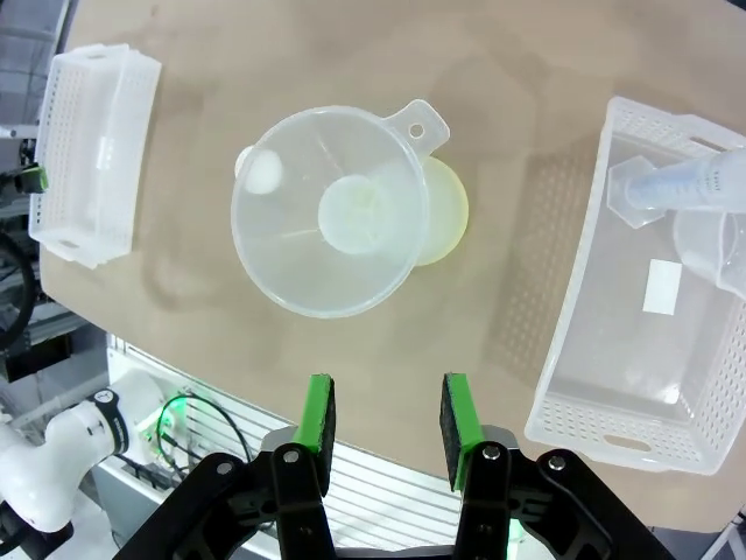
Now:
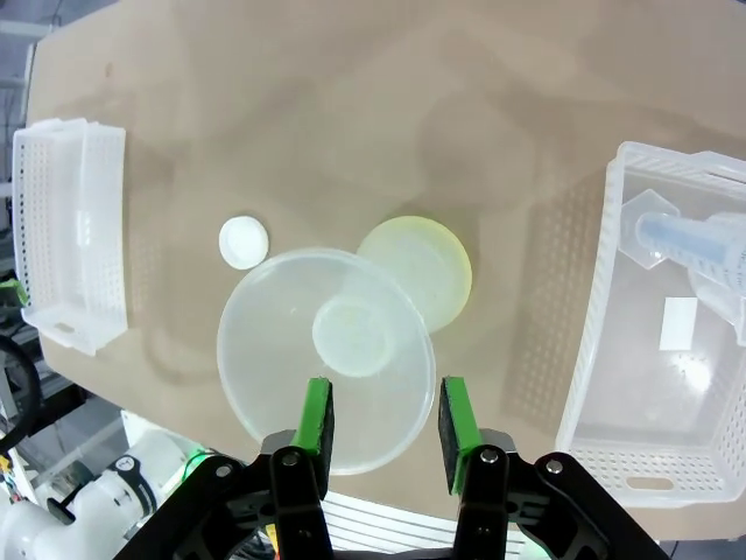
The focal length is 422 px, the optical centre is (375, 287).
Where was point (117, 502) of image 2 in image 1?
[89, 431]
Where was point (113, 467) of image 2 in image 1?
[92, 398]
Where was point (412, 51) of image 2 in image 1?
[435, 15]
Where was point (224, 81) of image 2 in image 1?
[262, 25]
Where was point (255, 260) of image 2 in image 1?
[270, 187]
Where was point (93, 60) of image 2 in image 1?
out of view
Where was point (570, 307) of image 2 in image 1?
[558, 256]
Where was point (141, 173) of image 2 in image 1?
[170, 103]
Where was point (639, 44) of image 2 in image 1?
[639, 30]
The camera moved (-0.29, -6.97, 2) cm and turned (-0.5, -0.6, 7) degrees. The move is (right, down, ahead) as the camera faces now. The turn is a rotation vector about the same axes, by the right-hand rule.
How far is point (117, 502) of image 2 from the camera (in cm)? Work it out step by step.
Match in image 1: (89, 431)
Lens distortion: too large to triangulate
Estimated depth ≈ 56.5 cm
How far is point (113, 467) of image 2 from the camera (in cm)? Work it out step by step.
Match in image 1: (92, 398)
Lens distortion: too large to triangulate
Estimated depth ≈ 62.4 cm
